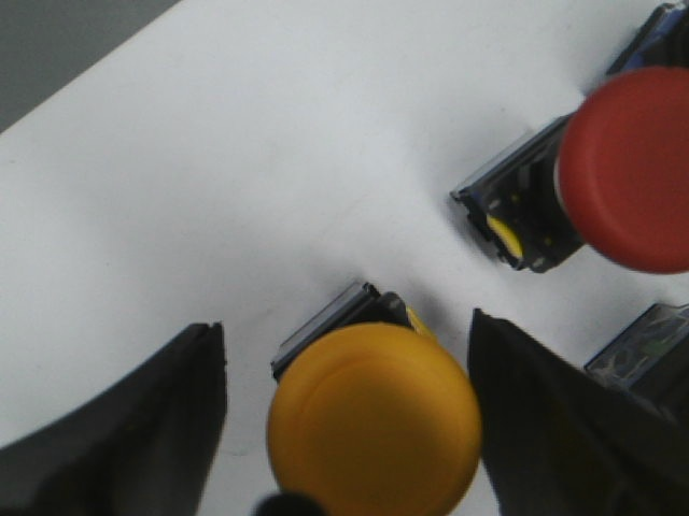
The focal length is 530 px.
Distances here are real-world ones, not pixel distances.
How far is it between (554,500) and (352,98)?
12.6cm

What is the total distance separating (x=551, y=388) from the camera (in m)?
0.088

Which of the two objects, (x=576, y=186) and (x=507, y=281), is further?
(x=507, y=281)

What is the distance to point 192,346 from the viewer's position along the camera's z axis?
10.2cm

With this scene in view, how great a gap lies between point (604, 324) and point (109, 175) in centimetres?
16.5

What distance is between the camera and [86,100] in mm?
164

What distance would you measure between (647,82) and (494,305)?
0.294ft

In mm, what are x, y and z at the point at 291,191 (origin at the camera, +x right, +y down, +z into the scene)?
(-17, -13, 168)

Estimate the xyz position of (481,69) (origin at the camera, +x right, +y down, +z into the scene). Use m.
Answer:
(0.044, -0.054, 0.172)

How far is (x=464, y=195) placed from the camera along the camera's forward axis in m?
0.153

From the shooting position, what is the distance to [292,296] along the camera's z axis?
167 mm

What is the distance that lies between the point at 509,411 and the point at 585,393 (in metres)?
0.019

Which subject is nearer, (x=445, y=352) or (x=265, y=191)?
(x=445, y=352)

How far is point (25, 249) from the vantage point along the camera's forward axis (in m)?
0.162

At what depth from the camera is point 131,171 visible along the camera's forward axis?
165 mm

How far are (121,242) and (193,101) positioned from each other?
49 millimetres

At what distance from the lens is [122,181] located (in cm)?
16.5

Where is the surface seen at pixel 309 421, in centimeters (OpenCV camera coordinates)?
(-0.6, 3.3, 9.2)

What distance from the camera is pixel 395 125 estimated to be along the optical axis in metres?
0.170

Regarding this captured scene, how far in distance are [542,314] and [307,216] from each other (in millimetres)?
83
